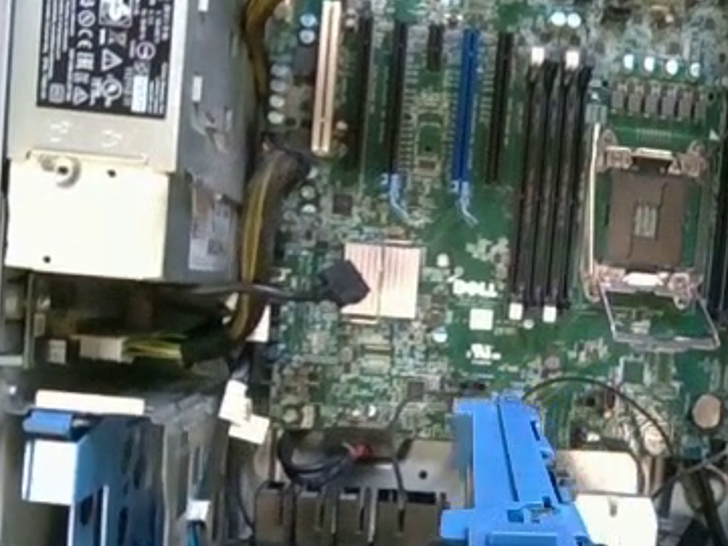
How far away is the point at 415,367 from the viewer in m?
0.48

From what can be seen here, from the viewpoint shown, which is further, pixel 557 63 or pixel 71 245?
pixel 557 63

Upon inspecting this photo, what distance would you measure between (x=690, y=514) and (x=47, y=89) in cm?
43.2

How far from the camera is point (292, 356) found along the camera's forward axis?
48.5 cm

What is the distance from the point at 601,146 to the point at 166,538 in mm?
328

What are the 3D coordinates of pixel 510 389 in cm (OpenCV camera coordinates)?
(9.1, 7.2, 48.1)

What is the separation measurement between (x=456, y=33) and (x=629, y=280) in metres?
0.18

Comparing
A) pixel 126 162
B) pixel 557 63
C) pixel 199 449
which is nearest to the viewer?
pixel 126 162

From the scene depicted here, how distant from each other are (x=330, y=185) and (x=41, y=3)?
18.9 centimetres

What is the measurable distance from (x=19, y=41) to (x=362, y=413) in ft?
0.86

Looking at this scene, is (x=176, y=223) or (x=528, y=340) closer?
(x=176, y=223)

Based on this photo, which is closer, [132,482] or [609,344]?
[132,482]

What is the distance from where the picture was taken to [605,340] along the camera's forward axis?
0.48m

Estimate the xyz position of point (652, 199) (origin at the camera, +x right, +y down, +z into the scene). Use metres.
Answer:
(0.176, -0.045, 0.476)

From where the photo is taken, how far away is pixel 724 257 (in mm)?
473

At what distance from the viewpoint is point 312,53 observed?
48.1cm

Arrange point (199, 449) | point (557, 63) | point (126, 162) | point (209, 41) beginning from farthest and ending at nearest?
point (557, 63)
point (199, 449)
point (209, 41)
point (126, 162)

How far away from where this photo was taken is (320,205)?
0.49 metres

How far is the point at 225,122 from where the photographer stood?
1.389ft

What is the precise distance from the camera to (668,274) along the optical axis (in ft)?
1.55

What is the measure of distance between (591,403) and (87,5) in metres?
0.34

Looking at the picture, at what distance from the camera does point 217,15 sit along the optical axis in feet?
1.28

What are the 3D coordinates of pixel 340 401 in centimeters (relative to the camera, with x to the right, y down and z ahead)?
(-1.3, 7.8, 48.3)
